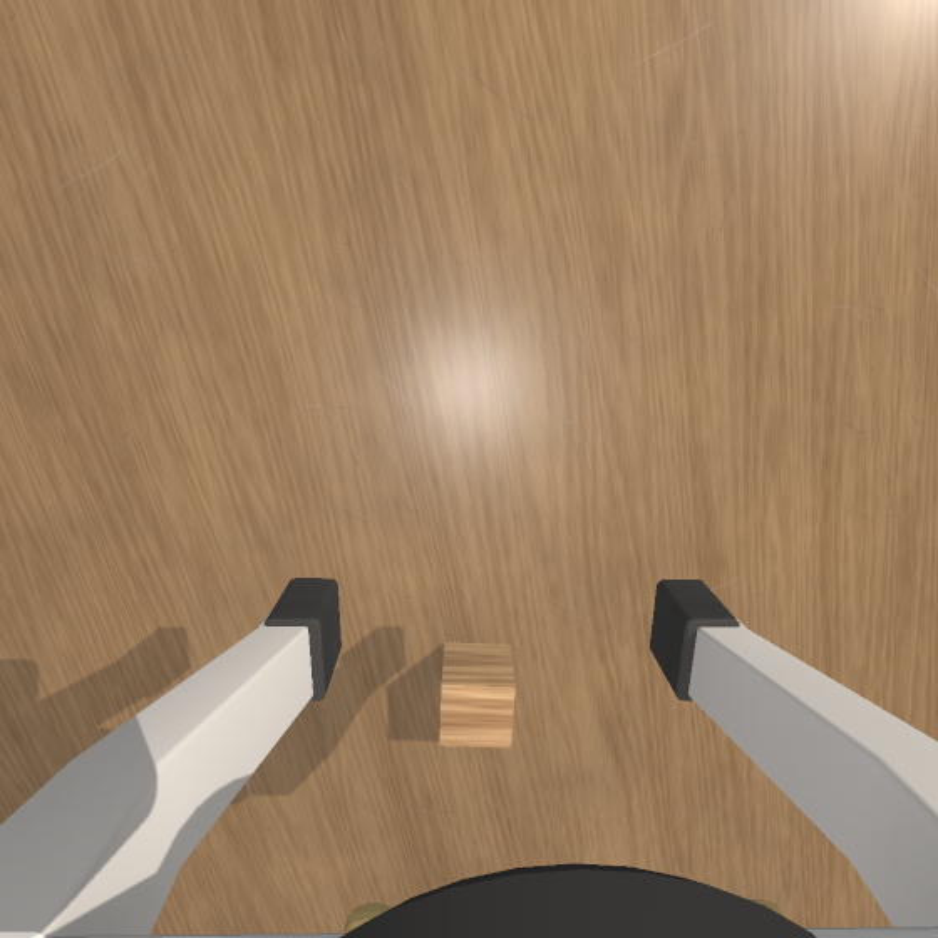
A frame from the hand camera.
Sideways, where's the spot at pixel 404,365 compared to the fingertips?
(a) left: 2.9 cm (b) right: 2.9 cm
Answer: a
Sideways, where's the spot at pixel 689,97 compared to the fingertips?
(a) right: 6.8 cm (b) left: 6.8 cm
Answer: a
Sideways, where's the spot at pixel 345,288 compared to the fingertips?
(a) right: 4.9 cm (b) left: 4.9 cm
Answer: b
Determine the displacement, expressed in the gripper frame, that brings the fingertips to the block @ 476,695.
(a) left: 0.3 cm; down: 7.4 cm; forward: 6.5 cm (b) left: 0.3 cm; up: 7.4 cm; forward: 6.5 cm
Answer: a
